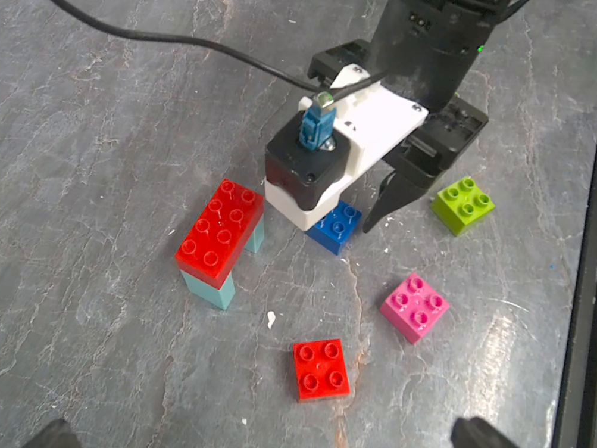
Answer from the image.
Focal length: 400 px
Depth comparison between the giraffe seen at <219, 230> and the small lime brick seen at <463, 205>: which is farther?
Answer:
the small lime brick
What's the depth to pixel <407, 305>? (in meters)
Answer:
about 0.280 meters
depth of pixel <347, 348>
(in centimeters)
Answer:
about 28.6 centimeters
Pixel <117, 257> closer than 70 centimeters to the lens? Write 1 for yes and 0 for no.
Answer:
1
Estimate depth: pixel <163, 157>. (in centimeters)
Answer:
about 35.2 centimeters
